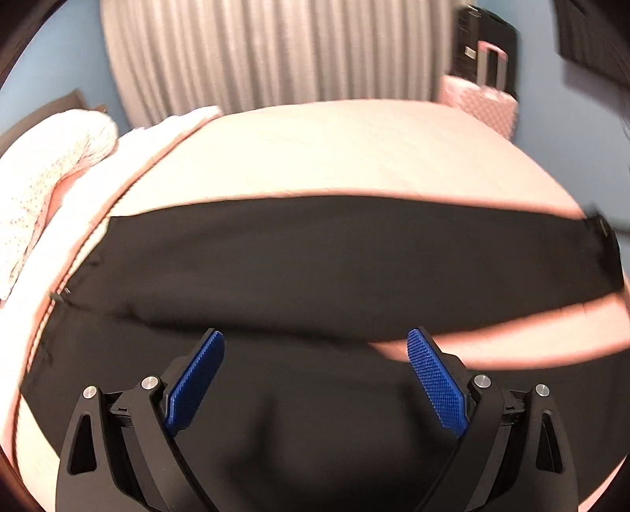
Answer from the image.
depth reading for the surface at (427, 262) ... 22 centimetres.
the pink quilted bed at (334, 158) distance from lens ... 40 centimetres.
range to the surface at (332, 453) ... 12 centimetres.
